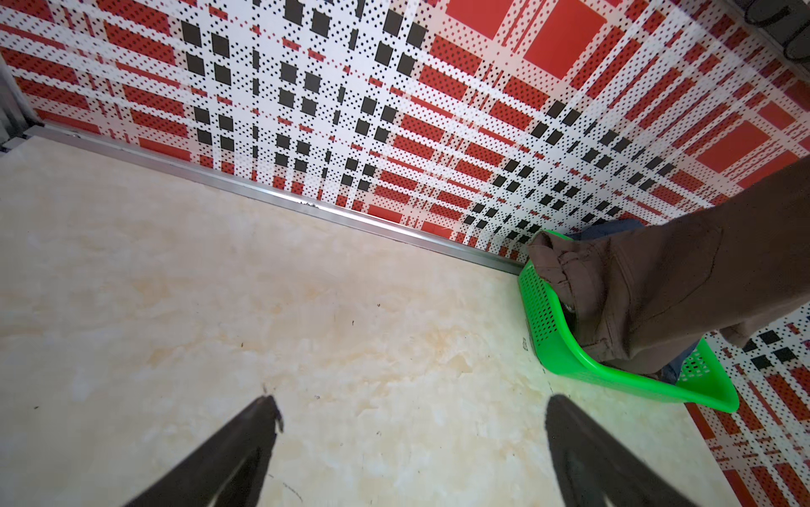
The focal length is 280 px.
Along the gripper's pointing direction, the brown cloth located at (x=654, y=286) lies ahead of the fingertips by 255 millimetres.
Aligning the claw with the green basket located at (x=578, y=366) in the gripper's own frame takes 247 millimetres to the right and 243 millimetres down.
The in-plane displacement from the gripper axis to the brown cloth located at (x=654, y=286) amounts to 325 millimetres to the right and 122 millimetres down.
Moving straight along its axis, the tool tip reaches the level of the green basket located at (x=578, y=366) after 238 millimetres.
